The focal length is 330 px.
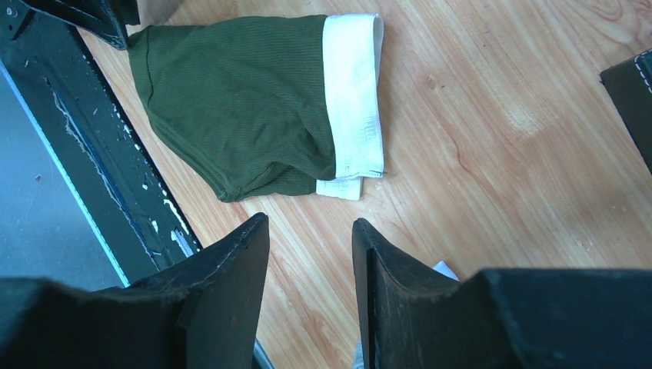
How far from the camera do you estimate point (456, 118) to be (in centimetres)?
22.9

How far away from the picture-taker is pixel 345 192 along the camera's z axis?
26.4 cm

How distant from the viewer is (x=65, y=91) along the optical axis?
378mm

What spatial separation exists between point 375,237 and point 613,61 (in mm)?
195

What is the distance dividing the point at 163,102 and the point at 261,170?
0.413 feet

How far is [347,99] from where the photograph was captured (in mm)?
231

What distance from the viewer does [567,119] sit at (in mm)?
205

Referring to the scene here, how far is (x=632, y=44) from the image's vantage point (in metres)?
0.189

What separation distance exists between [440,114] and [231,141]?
6.64 inches

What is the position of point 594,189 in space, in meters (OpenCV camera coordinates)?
(0.171, 0.004, 0.205)

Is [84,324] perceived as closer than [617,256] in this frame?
Yes

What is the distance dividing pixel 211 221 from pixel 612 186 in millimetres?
317

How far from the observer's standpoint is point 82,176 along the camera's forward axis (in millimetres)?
384

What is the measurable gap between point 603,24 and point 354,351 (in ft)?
0.959

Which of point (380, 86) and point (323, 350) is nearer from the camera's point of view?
point (380, 86)

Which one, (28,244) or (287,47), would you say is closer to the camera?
(287,47)

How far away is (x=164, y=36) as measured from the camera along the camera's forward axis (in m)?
0.290

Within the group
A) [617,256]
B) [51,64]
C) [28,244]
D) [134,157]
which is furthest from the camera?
[28,244]

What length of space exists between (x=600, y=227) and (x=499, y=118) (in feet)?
0.306

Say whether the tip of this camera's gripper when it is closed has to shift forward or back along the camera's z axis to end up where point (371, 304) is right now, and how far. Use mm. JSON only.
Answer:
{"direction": "back", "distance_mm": 65}

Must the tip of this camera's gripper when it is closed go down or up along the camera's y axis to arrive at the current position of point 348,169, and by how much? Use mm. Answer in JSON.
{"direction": "up", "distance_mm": 28}

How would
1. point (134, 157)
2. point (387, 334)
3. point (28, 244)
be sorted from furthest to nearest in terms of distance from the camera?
point (28, 244) → point (134, 157) → point (387, 334)

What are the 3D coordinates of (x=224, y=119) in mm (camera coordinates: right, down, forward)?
(-84, -54, 284)

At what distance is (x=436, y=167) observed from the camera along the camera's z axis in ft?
0.784

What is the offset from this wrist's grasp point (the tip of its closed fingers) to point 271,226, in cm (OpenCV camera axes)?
(-4.0, 2.2, 15.0)

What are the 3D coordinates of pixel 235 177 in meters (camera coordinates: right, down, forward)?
(-0.075, -0.004, 0.282)

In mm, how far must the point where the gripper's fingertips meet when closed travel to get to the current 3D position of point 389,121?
129
